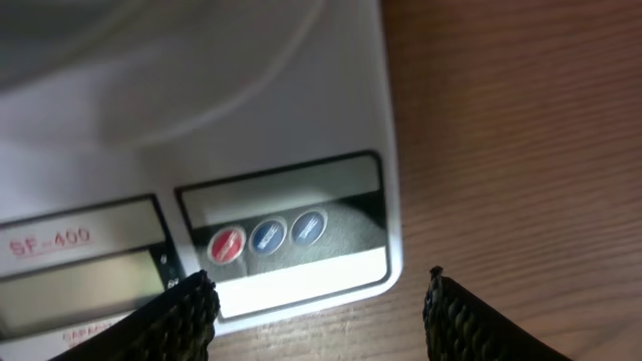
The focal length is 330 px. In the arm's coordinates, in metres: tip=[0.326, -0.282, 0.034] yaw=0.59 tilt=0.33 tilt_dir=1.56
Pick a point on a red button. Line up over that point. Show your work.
Red button: pixel (226, 246)
Spot straight below the gripper: (307, 261)
Gap right in the image ≈ -0.028 m
Gap up in the image ≈ 0.008 m
Image right, in the arm's axes = (cos(yaw), sin(yaw)) = (cos(0.59), sin(0.59)) = (0.831, 0.556)
Image up, in the arm's axes = (-sin(yaw), cos(yaw)) = (-0.556, 0.831)
Move = gap right × image right + gap up × image up = -0.028 × (0.831, 0.556) + 0.008 × (-0.556, 0.831) = (-0.028, -0.009) m
Goal = tip + move = (0.326, -0.282) + (-0.028, -0.009) = (0.298, -0.291) m
Length of the move = √((-0.028)² + (-0.009)²) = 0.029 m
Already lined up (within 0.02 m)? 0.029 ≥ 0.02, so no
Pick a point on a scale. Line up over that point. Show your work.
Scale: pixel (199, 155)
Spot straight below the gripper: (307, 261)
Gap right in the image ≈ -0.035 m
Gap up in the image ≈ 0.040 m
Image right, in the arm's axes = (cos(yaw), sin(yaw)) = (cos(0.59), sin(0.59)) = (0.831, 0.556)
Image up, in the arm's axes = (-sin(yaw), cos(yaw)) = (-0.556, 0.831)
Move = gap right × image right + gap up × image up = -0.035 × (0.831, 0.556) + 0.040 × (-0.556, 0.831) = (-0.051, 0.014) m
Goal = tip + move = (0.326, -0.282) + (-0.051, 0.014) = (0.275, -0.268) m
Length of the move = √((-0.051)² + 0.014²) = 0.053 m
Already lined up (within 0.02 m)? 0.053 ≥ 0.02, so no
